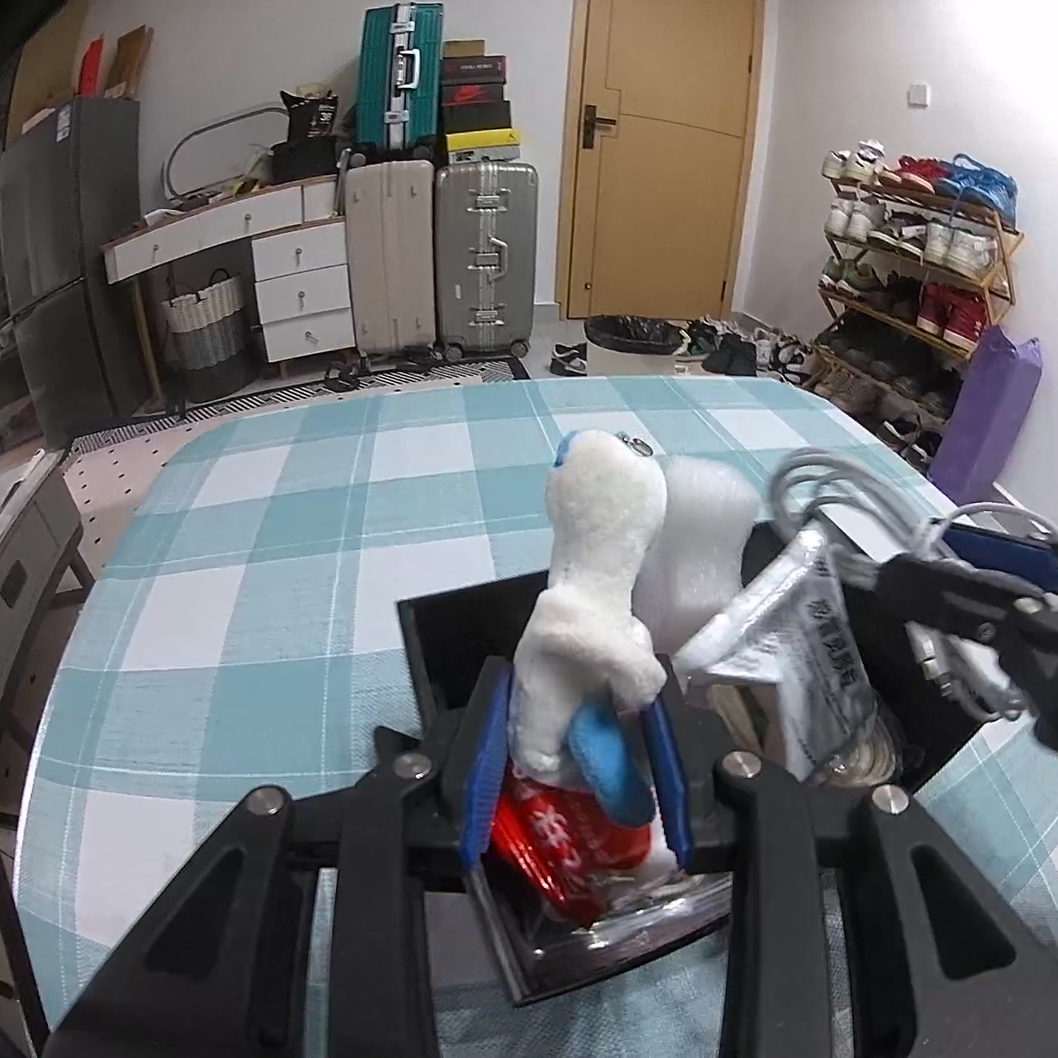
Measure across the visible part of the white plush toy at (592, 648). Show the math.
Actual span ≈ 8.4 cm
Endpoints: (566, 787), (630, 449)
Span in the image = √((630 − 566)² + (787 − 449)²) = 344 px
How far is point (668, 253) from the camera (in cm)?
206.4
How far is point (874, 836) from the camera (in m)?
0.057
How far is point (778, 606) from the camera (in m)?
0.138
